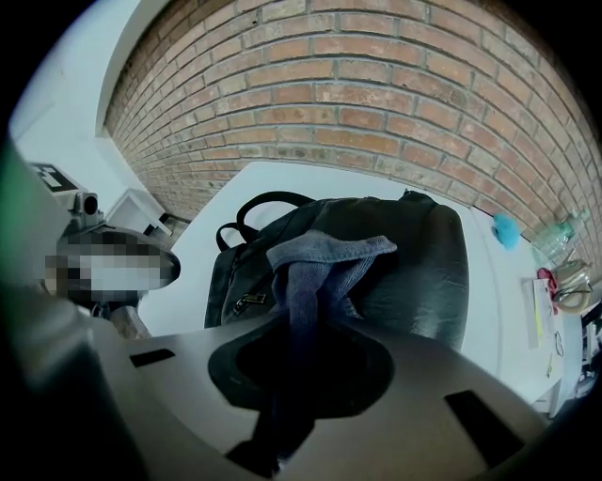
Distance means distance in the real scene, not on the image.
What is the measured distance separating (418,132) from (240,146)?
0.571m

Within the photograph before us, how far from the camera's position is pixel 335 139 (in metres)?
0.345

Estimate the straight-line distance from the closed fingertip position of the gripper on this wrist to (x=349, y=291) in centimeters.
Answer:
4.7

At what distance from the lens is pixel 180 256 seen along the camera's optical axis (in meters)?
0.278

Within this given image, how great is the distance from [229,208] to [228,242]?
118mm

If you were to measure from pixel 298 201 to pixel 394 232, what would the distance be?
0.762ft

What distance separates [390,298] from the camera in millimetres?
106

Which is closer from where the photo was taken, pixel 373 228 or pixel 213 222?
pixel 373 228

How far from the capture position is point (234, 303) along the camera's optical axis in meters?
0.151

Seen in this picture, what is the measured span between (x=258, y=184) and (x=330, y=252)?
0.372 metres

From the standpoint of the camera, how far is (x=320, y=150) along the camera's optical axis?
1.275 ft

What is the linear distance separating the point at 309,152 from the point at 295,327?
0.465m

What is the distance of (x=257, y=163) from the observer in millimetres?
476

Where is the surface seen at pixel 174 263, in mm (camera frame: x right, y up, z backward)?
(-112, -20, -99)

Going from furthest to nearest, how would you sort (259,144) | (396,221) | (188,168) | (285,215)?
(188,168), (259,144), (285,215), (396,221)

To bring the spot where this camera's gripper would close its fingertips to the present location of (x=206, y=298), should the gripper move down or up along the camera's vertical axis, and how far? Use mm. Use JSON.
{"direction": "down", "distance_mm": 53}

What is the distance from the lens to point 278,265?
0.111 metres

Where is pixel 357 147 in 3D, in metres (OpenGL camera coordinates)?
(0.155, 0.262, -0.342)

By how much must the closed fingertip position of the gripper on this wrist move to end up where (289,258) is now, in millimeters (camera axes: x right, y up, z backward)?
(-3, 39, -4)

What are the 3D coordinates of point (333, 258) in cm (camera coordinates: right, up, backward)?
(2.4, -1.4, -10.7)

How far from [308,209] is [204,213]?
1.002ft

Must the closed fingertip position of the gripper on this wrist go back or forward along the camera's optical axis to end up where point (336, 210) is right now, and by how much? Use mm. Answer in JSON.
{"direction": "forward", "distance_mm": 75}

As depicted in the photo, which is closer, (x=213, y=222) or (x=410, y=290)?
(x=410, y=290)

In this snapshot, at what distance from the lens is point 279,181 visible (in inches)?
15.60

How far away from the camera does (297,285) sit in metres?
0.098

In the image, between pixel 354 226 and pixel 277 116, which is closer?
pixel 354 226

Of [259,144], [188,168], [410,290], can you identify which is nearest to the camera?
[410,290]
